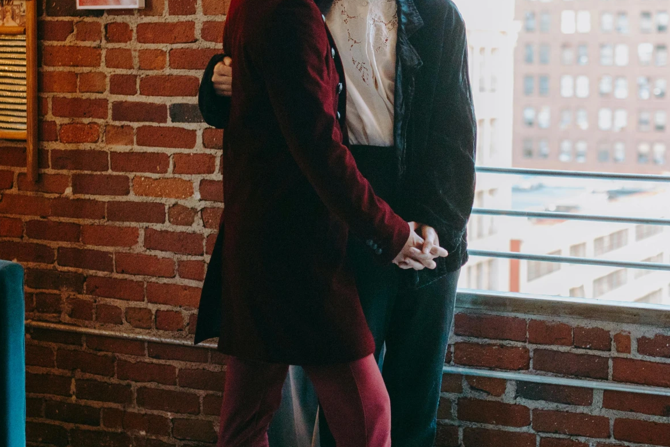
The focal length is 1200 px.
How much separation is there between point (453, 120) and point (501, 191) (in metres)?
0.77

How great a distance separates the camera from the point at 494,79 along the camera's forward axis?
3.41 meters

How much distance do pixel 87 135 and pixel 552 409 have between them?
1684 millimetres

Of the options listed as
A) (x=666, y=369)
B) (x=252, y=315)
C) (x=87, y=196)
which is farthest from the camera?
(x=87, y=196)

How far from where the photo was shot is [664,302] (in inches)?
126

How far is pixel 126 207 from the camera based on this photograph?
3.78 meters

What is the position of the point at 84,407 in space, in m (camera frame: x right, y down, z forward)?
(-0.83, 0.61, 3.92)

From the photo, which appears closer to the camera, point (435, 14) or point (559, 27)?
point (435, 14)

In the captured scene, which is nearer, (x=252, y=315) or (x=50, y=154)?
(x=252, y=315)

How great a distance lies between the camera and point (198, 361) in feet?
12.2

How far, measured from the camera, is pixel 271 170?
2414 millimetres

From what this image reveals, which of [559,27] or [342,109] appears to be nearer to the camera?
[342,109]

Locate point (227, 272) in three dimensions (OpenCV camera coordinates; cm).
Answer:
(-23, 10, 251)

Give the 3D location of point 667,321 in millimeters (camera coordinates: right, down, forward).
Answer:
(858, 253, 3127)

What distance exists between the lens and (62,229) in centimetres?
389

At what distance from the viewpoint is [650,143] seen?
325 cm

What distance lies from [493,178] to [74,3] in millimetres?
1454

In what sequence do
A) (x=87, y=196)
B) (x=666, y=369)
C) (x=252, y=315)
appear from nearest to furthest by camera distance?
1. (x=252, y=315)
2. (x=666, y=369)
3. (x=87, y=196)

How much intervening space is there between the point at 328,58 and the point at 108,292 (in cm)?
172

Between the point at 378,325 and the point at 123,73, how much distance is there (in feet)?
4.56

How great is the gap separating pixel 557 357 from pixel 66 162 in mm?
1691

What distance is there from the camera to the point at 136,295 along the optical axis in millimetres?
3794

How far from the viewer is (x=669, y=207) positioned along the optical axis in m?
3.27
